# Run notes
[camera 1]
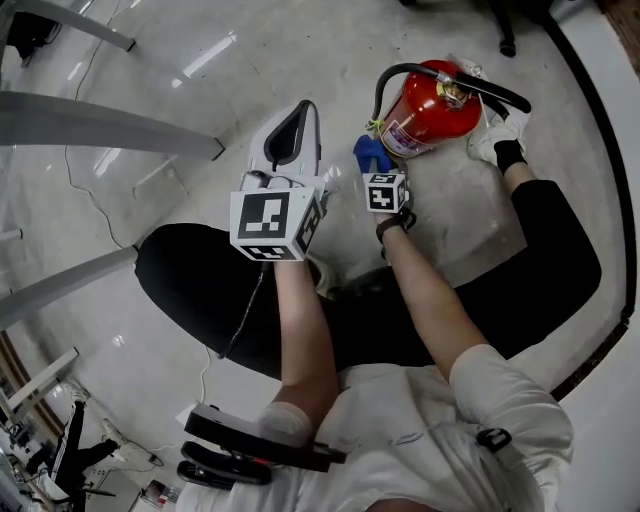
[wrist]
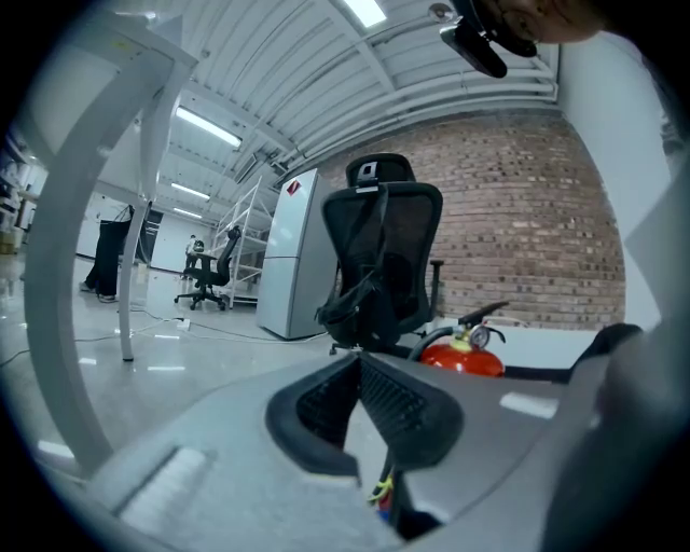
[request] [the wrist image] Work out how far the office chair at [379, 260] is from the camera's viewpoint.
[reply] 1.7 feet
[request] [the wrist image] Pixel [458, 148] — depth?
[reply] 3.7 feet
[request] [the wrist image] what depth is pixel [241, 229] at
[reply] 7.6 feet
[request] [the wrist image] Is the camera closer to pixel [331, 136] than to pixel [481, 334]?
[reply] No
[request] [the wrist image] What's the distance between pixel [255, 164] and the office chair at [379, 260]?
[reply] 11.6 feet
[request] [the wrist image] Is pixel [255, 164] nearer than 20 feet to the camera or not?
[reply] Yes
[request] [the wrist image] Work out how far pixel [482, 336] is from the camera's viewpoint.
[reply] 0.6 feet
